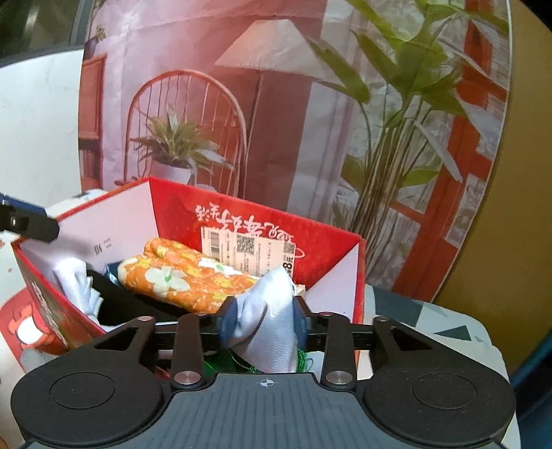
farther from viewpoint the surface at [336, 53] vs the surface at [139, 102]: the surface at [139, 102]
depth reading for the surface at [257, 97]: 0.489 m
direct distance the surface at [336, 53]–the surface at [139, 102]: 0.546 m
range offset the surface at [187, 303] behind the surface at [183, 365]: 0.154 m
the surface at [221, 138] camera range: 0.564 m
